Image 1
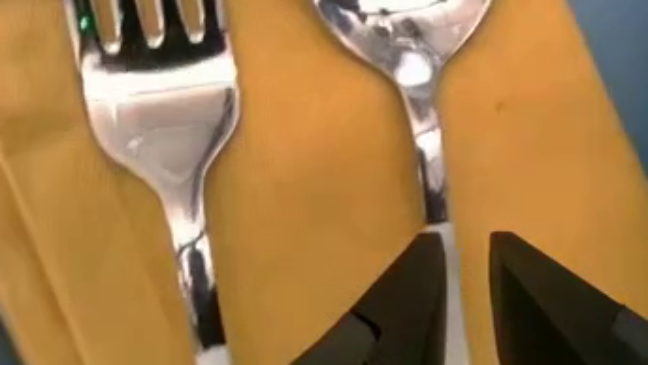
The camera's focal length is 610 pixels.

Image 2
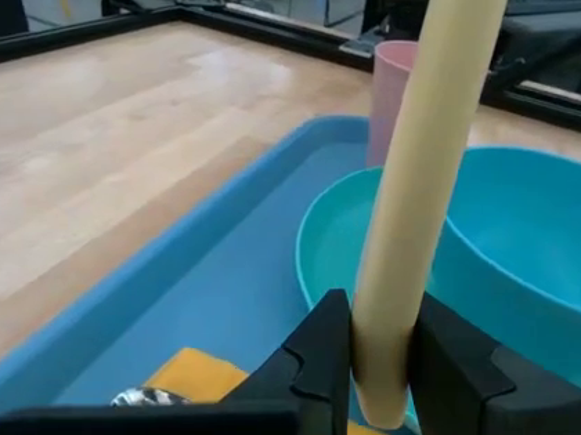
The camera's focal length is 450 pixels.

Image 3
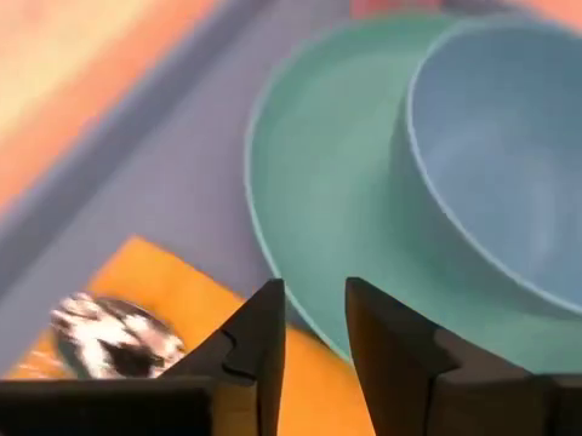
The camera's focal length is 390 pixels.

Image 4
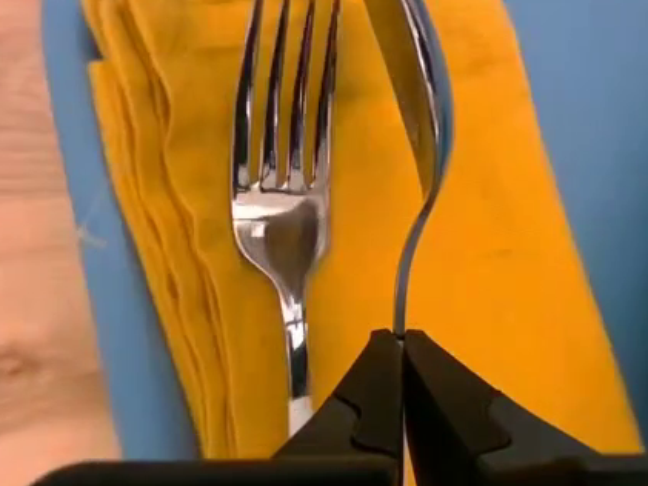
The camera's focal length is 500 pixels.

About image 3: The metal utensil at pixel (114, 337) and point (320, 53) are 20 centimeters apart.
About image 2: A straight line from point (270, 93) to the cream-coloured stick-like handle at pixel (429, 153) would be 49 centimeters long.
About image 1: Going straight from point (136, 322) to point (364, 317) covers 5 centimeters.
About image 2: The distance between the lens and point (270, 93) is 54 centimeters.
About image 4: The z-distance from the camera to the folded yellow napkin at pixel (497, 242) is 14 centimeters.
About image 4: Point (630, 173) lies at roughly 16 centimeters from the camera.
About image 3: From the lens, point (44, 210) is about 19 centimeters away.
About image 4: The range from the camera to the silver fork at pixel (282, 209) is 12 centimeters.
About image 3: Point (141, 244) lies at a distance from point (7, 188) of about 8 centimeters.
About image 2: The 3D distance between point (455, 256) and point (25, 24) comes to 287 centimeters.
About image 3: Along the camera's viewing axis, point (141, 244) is 20 centimeters out.
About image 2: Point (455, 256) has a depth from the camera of 20 centimeters.
